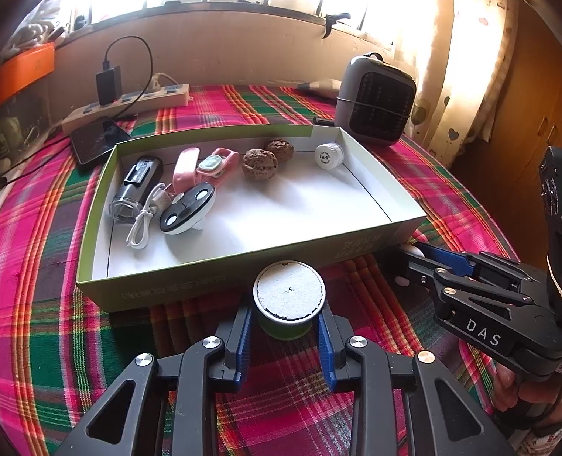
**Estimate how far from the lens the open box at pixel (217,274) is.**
~10.9 cm

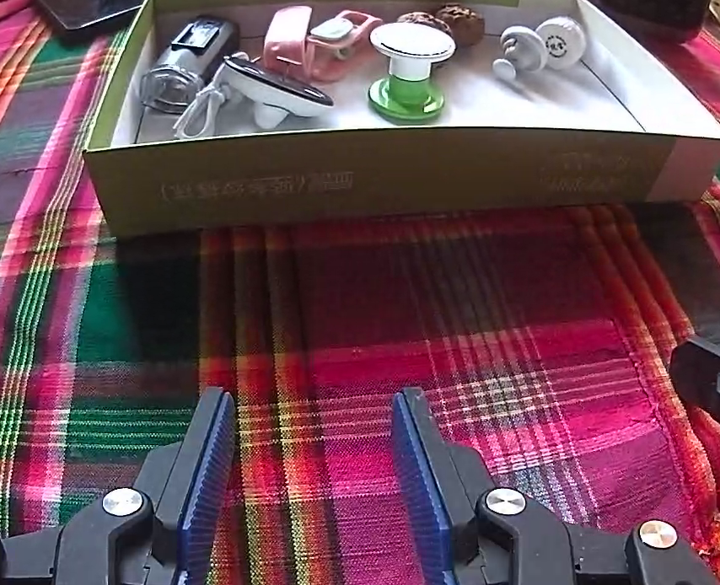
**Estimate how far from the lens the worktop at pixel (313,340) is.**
~14.1 cm

